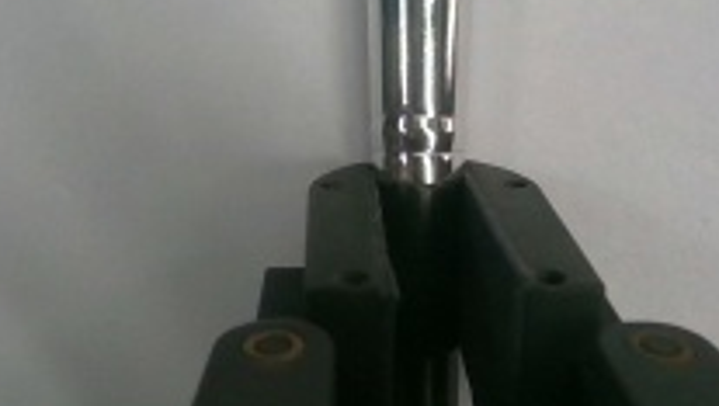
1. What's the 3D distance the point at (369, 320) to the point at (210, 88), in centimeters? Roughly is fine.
My estimate is 5 centimeters.
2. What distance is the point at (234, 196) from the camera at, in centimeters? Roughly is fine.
Roughly 11 centimeters from the viewpoint.
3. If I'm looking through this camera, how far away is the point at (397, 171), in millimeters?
Roughly 91 millimeters.
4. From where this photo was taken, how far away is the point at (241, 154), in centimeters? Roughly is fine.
The depth is 11 centimeters.
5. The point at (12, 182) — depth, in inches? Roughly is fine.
4 inches.
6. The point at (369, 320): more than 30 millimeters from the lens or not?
Yes.
